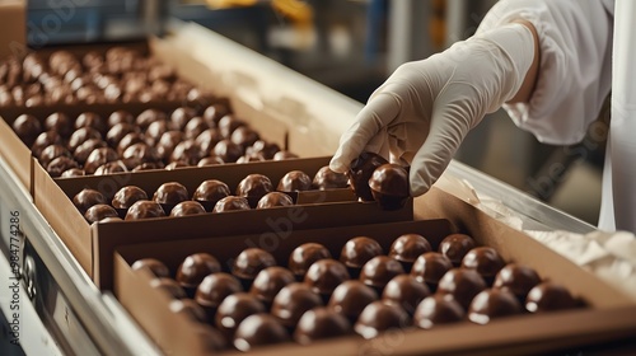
Q: longest dimension the cardboard tray near (193, 226)
Measure in mm. Tell me briefly.
A: Looks like 250 millimetres.
Q: wondering how long the round chocolate truffle near (321, 326) is
Measure in mm. Tell me briefly.
A: About 31 millimetres.
Q: Kindly provide the distance between the white latex glove near (438, 102) and the round chocolate truffle near (321, 326). Measure in mm. Answer in a sentence.
A: I'd say 285 millimetres.
